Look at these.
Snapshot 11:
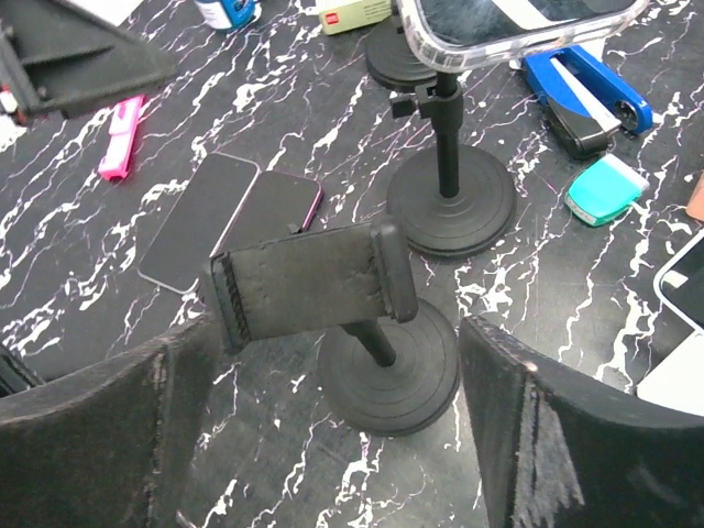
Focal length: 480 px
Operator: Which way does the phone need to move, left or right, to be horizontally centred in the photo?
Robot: right
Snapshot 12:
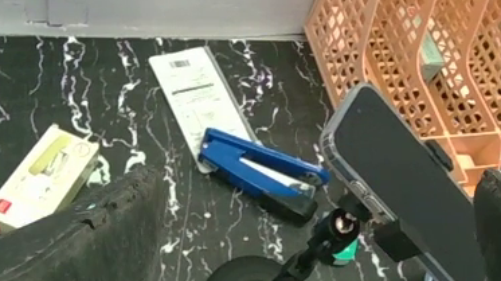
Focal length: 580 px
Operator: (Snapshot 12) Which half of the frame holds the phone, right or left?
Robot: right
